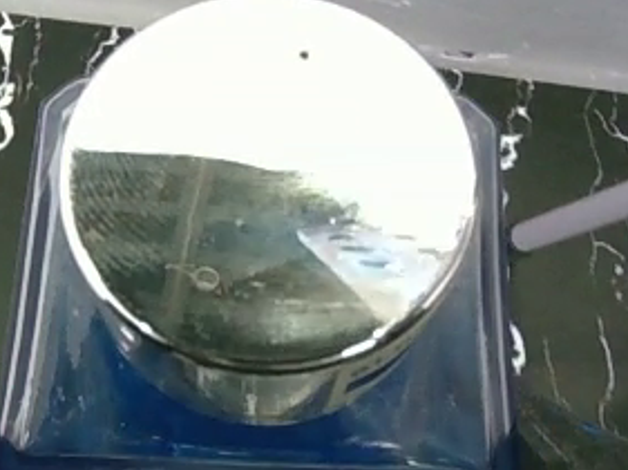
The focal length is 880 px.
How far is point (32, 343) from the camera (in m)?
0.11
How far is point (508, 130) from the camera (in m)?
0.46
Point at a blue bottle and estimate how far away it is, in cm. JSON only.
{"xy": [255, 377], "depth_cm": 8.2}
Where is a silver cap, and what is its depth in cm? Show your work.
Location: (271, 175)
Edges: (61, 184), (474, 184)
Size in pixels = 474 − 61 = 413 px
Actual size ≈ 4.1 cm
Distance from the camera = focal length × actual size ÷ size in pixels = 880 × 4.1 ÷ 413 = 8.7 cm
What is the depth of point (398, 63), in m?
0.09
